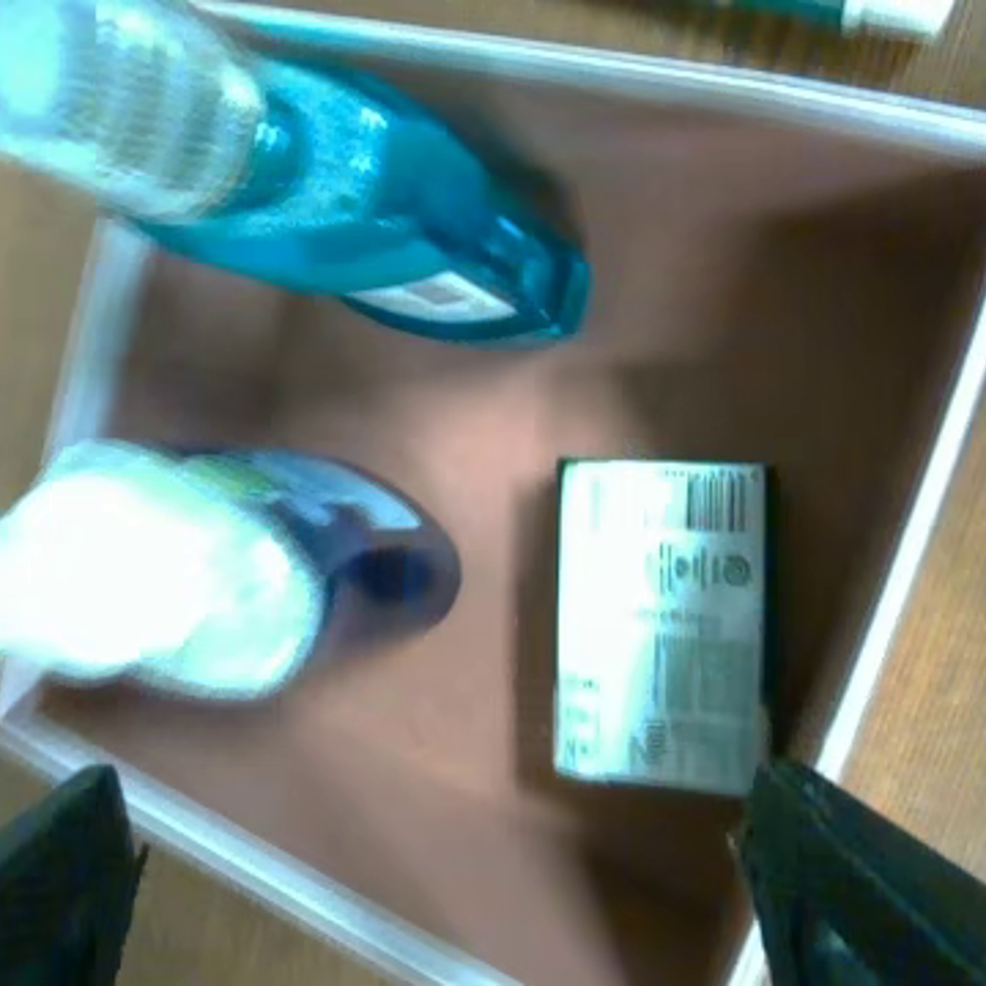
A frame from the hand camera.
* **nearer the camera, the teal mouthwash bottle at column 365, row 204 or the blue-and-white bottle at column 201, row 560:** the teal mouthwash bottle
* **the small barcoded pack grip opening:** 54 millimeters
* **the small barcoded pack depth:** 237 millimeters
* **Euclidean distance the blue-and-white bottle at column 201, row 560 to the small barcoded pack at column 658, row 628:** 120 millimeters
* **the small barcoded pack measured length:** 86 millimeters
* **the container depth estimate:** 155 millimeters
